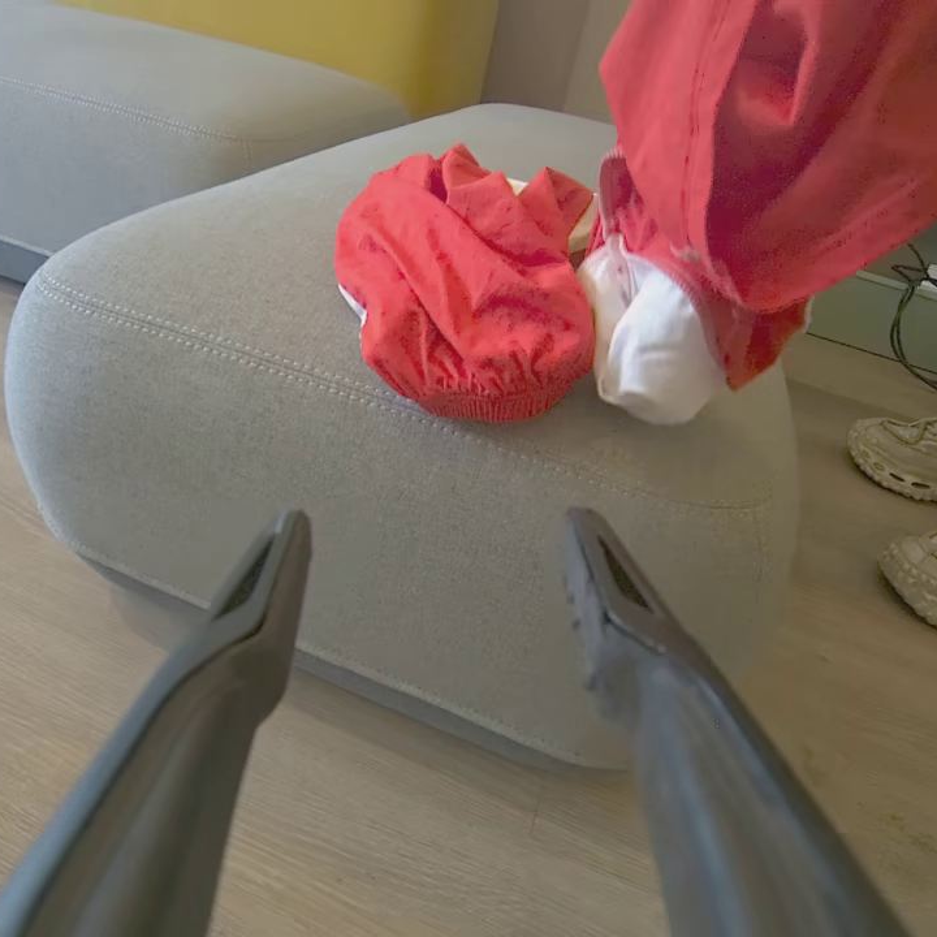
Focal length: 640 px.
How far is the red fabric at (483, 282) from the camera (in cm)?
37.7
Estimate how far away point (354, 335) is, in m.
0.388
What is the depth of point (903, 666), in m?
0.726
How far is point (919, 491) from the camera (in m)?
0.987
